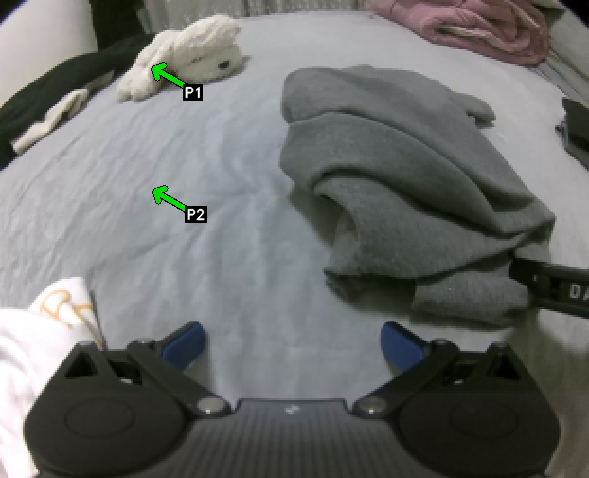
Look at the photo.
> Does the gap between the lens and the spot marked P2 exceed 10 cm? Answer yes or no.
Yes
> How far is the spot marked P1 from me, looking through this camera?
~29.8 cm
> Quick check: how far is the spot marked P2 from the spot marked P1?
~25.9 cm
